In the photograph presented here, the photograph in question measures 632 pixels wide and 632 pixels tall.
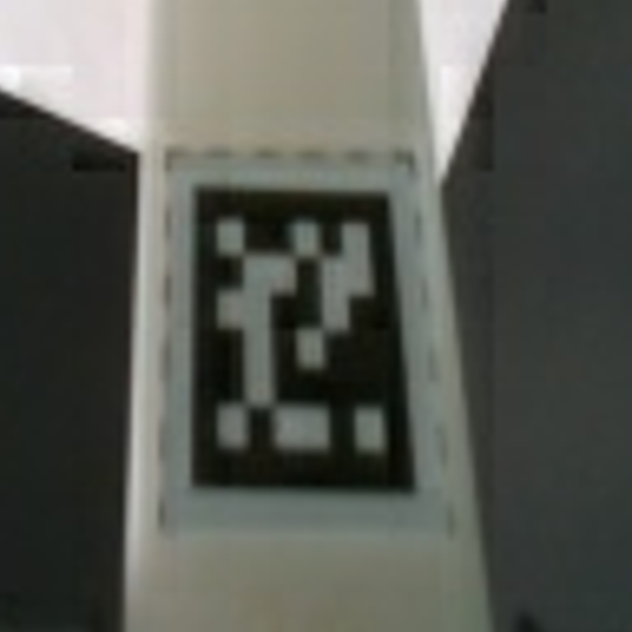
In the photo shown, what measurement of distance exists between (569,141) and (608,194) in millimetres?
13

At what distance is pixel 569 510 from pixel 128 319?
0.118 meters

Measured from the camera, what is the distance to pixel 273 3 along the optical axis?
0.095 meters

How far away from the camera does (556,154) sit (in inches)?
9.17

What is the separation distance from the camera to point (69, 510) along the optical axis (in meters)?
0.263

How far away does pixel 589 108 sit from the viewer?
0.751 ft

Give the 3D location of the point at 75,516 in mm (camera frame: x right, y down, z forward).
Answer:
(-61, 29, 264)

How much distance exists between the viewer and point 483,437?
0.264 m

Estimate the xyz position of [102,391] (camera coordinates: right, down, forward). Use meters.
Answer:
(-0.051, 0.010, 0.248)

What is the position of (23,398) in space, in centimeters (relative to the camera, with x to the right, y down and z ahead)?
(-7.0, 1.1, 24.7)

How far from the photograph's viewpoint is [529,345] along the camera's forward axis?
0.254 meters

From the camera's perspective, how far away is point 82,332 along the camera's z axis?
0.790 ft

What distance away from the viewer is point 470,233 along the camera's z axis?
0.239 m

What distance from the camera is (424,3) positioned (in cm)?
18.0
